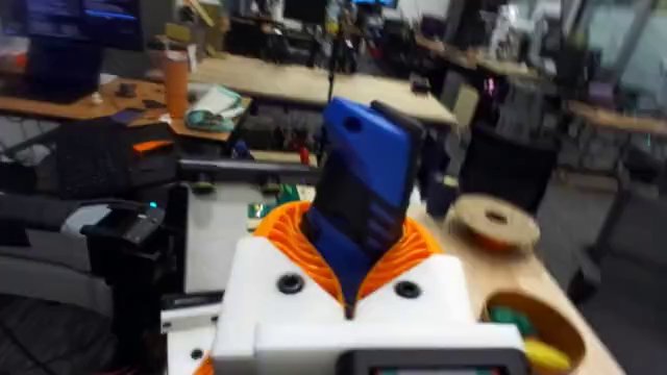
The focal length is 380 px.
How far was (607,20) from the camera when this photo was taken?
14.986 ft

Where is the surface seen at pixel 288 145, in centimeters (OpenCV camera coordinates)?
(-40.3, -29.9, 309.6)

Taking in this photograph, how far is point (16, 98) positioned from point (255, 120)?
2003 mm

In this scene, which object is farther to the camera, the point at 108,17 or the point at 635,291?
the point at 108,17

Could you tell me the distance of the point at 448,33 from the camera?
6.075 meters

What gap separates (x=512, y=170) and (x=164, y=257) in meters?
1.846

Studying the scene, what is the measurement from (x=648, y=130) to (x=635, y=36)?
51.45 inches

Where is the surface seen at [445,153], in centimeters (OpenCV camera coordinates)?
(72.2, -19.1, 255.6)

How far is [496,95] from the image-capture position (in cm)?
454.3

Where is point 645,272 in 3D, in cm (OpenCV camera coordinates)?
(116.1, 34.2, 143.7)

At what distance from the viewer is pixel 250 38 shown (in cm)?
383.8

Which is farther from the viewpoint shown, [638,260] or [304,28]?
[304,28]

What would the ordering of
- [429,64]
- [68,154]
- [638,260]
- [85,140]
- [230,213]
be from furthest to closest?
[429,64] → [638,260] → [85,140] → [68,154] → [230,213]

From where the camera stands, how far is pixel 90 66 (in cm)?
183.1

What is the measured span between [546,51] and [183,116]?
13.321 feet

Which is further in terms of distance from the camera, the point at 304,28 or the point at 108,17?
the point at 304,28

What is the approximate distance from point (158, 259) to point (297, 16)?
19.928ft

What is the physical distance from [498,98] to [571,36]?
0.988m

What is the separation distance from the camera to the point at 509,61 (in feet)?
15.884

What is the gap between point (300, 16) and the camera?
584.8 centimetres

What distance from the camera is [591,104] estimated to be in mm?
4054

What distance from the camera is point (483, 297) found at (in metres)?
0.727

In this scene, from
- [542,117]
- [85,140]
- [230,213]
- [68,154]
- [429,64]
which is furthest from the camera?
[429,64]
